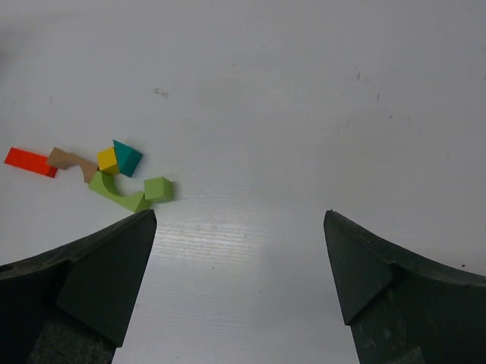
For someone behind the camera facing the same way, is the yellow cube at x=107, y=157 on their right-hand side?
no
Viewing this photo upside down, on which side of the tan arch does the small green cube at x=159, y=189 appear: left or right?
left
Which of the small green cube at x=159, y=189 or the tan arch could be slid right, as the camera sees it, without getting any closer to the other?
the small green cube
